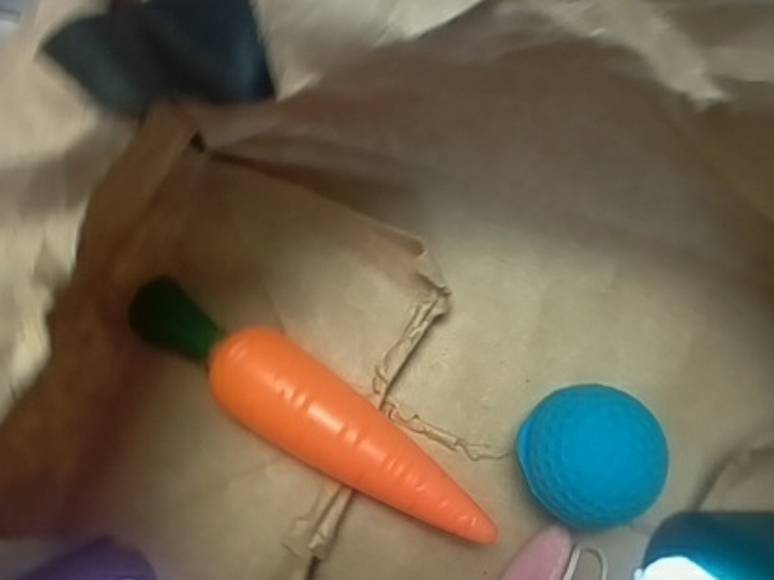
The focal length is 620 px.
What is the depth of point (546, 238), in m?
0.197
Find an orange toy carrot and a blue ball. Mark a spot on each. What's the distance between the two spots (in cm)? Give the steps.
Orange toy carrot: at (341, 424), depth ~ 17.2 cm
Blue ball: at (594, 456), depth ~ 16.3 cm
Difference in the image plane ~ 6.9 cm
Depth difference = 17.2 - 16.3 = 0.9 cm
Straight-line distance = sqrt(difference in the image plane**2 + depth difference**2) = sqrt(6.9**2 + 0.9**2) = 7.0 cm
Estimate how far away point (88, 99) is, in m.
0.098
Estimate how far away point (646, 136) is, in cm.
16.4
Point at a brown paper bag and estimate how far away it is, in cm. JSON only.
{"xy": [698, 149], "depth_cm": 14.9}
